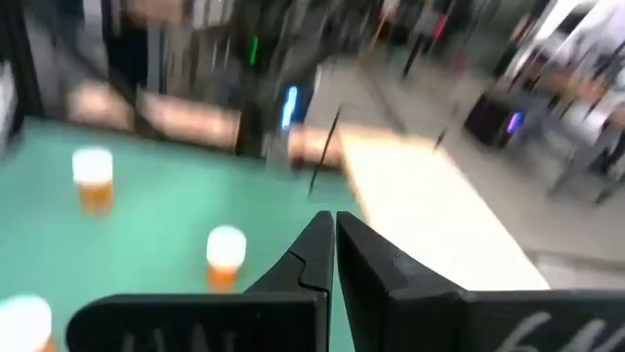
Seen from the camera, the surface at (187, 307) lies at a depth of thirty-five millimetres.
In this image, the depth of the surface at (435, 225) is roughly three hundred eighty-eight millimetres.
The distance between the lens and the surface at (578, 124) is two thousand eight hundred twelve millimetres.
